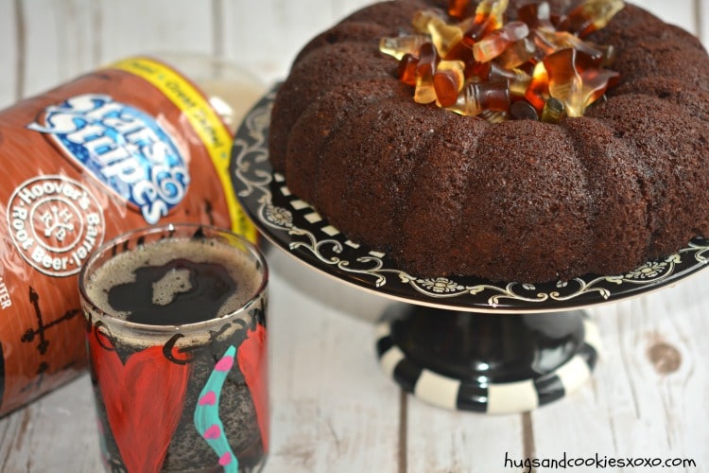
Q: Say the depth of the gummy candy at (565, 80). Measure in centimeters.
A: 73.1
Q: What is the direct line distance between the black and white striped base at (484, 386) and point (249, 136)? Measure in centimeters.
A: 20.2
Q: Report the depth value at the black and white striped base. Measure in centimeters.
A: 79.6
Q: Need depth of point (123, 219) from the camera. Measure in centimeters.
A: 78.8
Q: Which has the larger depth value, point (503, 130) or point (249, 136)?
A: point (249, 136)
Q: Work out how far point (515, 292) is from the gummy candy at (565, 80). Measure in centimeters.
A: 11.9
Q: What is the distance between point (123, 219) and point (503, 130), measured point to point? Measure in centimeters.
A: 22.7
Q: Is it more than 100cm from the camera to point (515, 292)? Write 1 for yes and 0 for no.
A: 0
